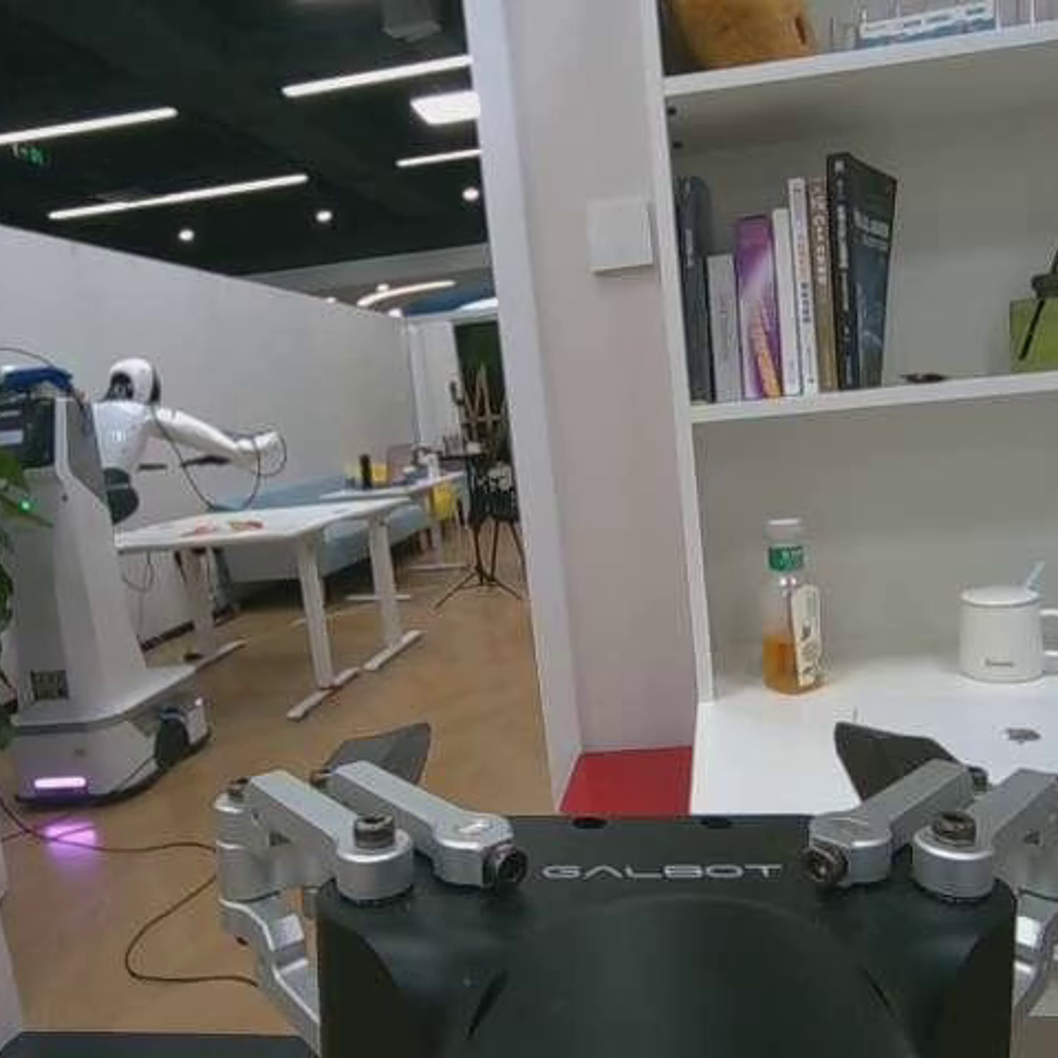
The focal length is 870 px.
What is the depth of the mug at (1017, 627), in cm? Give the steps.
Physical size ≈ 10.2 cm
Endpoints: (1017, 587), (1017, 679)
Size in the image = 679 - 587 = 92 px
Depth = focal length · physical size / size in the image = 870 · 10.2 / 92 = 96.5 cm
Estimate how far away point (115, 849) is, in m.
2.377
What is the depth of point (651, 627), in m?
1.237
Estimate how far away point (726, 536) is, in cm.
119.6
